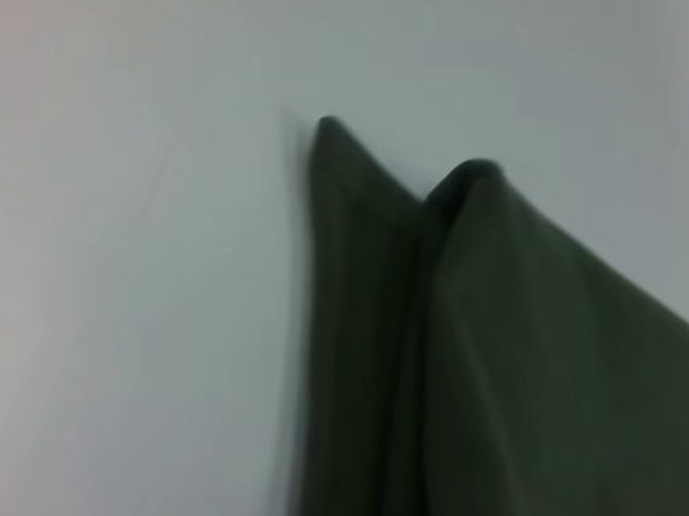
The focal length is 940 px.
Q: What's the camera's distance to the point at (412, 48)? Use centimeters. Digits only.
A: 39.1
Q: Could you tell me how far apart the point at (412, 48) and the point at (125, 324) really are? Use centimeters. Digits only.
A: 21.7
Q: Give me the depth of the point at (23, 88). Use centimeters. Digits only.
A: 22.9
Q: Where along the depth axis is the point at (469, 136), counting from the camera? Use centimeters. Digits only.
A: 38.8
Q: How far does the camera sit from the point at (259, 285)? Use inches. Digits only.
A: 10.0
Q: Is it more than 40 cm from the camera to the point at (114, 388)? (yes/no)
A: No
